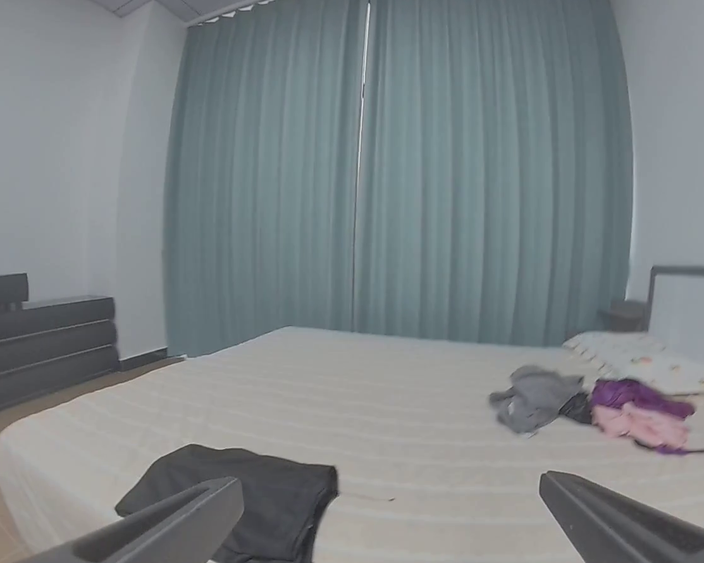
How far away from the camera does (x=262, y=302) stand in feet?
7.446

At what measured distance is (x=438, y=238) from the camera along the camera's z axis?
6.227 ft

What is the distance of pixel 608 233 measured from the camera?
1600mm

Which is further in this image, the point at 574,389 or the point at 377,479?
the point at 574,389

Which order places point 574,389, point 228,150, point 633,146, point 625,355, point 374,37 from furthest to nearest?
point 228,150, point 374,37, point 633,146, point 625,355, point 574,389

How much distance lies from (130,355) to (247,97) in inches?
82.50

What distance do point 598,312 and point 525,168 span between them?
966 mm

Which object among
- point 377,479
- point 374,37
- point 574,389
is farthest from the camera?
point 374,37

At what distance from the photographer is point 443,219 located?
6.191 ft

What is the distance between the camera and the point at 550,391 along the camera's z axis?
69.3 cm

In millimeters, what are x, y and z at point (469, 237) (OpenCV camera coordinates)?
(679, -266, 1845)

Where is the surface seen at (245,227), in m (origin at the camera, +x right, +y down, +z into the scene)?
(-0.753, -0.387, 2.284)

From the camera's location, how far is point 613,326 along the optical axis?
59.85 inches

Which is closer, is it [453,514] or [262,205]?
[453,514]

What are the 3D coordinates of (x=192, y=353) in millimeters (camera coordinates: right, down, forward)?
(-1305, 561, 2504)

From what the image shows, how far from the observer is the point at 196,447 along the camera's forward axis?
55.5 cm

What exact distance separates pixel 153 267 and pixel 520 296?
265.7cm

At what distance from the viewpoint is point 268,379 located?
989 millimetres

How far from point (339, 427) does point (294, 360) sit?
552 mm

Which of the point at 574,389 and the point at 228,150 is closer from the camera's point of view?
the point at 574,389

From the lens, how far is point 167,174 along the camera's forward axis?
2494 millimetres

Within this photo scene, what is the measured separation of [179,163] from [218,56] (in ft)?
3.032

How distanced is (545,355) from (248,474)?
1333mm
